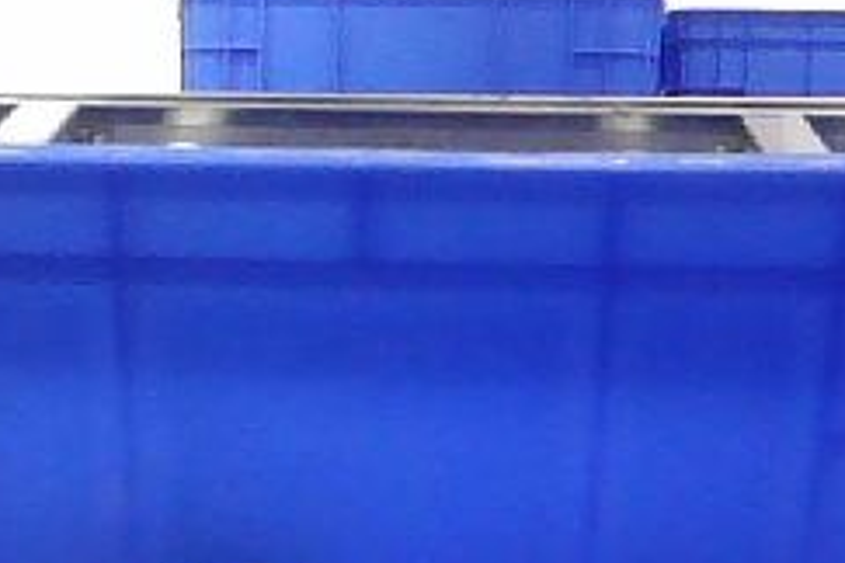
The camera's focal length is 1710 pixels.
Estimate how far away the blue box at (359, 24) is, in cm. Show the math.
Actual size ≈ 42.5 cm
Endpoints: (182, 24), (662, 24)
Size in pixels = 662 − 182 = 480 px
Depth = focal length × actual size ÷ size in pixels = 1710 × 42.5 ÷ 480 = 151.4 cm
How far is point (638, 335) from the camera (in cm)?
48.8
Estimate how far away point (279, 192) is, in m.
0.476
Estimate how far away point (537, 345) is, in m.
0.491
